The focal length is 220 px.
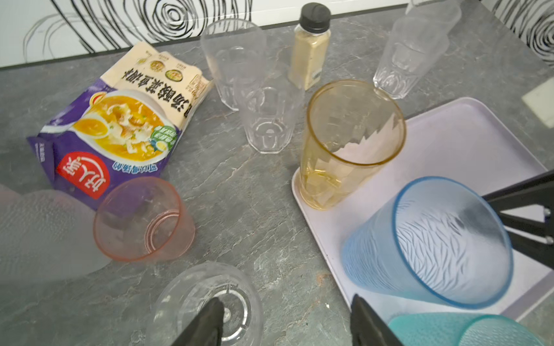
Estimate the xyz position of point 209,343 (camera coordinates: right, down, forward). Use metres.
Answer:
(-0.024, 0.056, 0.076)

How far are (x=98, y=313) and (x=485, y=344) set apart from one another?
13.62 inches

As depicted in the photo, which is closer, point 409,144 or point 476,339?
point 476,339

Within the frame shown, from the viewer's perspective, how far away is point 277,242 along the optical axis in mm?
272

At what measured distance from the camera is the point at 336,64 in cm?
41.7

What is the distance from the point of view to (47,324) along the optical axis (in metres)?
0.23

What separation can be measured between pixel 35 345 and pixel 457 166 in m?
0.56

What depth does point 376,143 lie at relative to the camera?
0.673ft

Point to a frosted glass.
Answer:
[28,236]

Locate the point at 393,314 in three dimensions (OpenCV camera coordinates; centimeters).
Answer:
(13.6, 15.3, 24.0)

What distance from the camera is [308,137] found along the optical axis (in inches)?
7.04

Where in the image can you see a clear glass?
(244, 304)

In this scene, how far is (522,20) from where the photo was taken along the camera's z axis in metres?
0.52

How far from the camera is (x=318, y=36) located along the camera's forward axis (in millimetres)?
307

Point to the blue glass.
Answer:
[426, 240]

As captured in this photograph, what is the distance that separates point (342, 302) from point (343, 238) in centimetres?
6.9

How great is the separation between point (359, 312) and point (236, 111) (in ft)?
1.07

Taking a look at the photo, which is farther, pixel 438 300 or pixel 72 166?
pixel 72 166

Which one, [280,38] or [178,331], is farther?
[280,38]

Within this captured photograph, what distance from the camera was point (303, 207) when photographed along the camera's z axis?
0.29 metres

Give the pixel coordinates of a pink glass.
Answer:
(143, 220)
